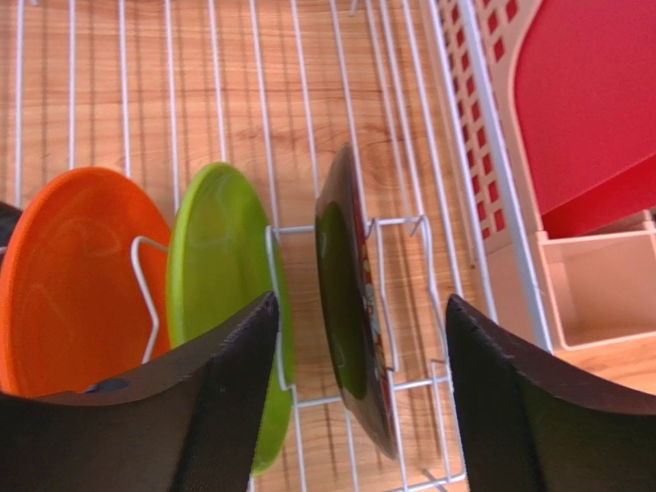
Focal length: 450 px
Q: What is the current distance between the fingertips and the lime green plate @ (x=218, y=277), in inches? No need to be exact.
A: 3 inches away.
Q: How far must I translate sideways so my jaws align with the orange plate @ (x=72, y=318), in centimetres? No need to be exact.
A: From here, 11 centimetres left.
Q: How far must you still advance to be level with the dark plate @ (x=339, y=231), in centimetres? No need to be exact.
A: 4 centimetres ahead.
